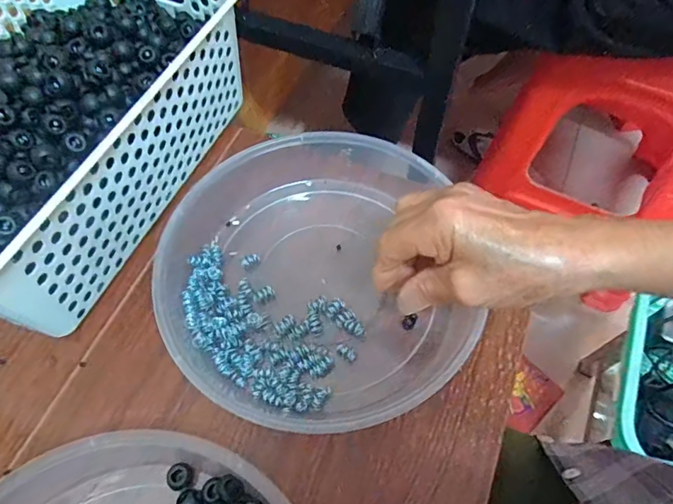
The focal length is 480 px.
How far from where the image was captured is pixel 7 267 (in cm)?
26.1

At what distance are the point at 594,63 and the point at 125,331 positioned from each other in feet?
2.019

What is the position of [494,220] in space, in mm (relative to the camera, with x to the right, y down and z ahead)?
(81, -16, 244)

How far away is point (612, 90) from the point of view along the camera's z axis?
0.634 metres

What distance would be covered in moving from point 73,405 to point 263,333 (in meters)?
0.137

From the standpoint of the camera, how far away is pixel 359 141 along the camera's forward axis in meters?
0.384

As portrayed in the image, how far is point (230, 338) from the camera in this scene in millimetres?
334

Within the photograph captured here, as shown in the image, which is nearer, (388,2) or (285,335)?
(285,335)

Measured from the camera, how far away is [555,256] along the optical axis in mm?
238

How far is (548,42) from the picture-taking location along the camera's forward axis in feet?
1.967

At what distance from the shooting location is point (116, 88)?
0.328 metres

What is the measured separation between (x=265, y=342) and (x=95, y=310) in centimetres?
13.5

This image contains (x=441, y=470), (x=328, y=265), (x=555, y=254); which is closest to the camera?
(x=555, y=254)

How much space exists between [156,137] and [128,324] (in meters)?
0.138

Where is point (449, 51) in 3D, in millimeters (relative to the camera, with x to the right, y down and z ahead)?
(115, -205, 486)

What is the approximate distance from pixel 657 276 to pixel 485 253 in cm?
8.5

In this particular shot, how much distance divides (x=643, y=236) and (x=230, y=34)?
32.9 centimetres

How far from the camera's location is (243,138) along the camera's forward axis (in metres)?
0.440

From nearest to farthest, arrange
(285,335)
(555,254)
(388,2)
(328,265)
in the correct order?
(555,254)
(285,335)
(328,265)
(388,2)

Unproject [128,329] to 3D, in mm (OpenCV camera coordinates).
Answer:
(-152, 57, 348)

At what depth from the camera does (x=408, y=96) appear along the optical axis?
0.549 meters

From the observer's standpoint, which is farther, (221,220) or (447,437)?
(221,220)

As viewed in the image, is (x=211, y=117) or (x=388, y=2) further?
(x=388, y=2)
